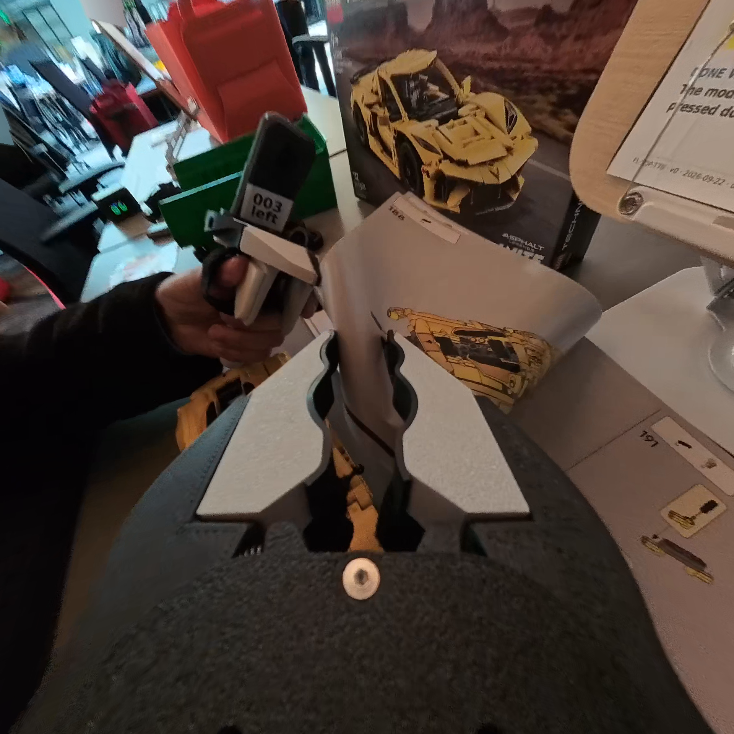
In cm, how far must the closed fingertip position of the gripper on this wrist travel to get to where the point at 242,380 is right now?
17.3

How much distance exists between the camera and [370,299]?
0.16m

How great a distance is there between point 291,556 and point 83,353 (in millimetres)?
326

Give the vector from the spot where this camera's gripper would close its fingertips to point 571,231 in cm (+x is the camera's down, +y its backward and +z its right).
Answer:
(-11.5, -14.4, 19.7)

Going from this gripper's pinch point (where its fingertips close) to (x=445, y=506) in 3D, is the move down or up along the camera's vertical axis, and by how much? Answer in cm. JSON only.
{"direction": "down", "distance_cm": 4.5}

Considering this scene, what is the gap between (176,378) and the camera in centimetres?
30.3

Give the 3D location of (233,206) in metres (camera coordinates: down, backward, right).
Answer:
(-0.138, -0.265, -0.115)

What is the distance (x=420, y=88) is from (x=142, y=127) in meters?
3.12

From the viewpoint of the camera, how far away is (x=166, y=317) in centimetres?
26.6

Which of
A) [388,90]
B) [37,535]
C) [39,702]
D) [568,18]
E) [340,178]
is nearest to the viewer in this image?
[39,702]

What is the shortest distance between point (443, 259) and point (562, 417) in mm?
151

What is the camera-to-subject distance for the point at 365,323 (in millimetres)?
140

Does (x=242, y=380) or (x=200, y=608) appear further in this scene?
(x=242, y=380)

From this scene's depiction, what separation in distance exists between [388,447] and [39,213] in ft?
5.12

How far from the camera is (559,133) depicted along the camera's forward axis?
24.8cm

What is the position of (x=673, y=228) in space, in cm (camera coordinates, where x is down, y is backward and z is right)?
(-7.3, -16.2, 16.1)

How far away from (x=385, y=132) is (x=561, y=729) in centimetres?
51.2

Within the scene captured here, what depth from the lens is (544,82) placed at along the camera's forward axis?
0.24 m

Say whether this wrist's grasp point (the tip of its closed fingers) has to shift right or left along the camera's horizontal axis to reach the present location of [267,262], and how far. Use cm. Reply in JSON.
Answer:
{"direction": "left", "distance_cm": 5.4}

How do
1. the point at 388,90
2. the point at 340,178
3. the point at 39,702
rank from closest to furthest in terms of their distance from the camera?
the point at 39,702 < the point at 388,90 < the point at 340,178

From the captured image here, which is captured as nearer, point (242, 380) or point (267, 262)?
point (267, 262)

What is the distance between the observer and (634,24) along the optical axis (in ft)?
0.58

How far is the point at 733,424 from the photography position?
216mm

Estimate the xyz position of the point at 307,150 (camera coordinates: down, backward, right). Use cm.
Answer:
(-17.6, -25.0, -4.9)

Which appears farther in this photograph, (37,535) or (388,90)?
(388,90)

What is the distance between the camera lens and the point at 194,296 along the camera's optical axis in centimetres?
24.6

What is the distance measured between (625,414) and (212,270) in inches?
12.16
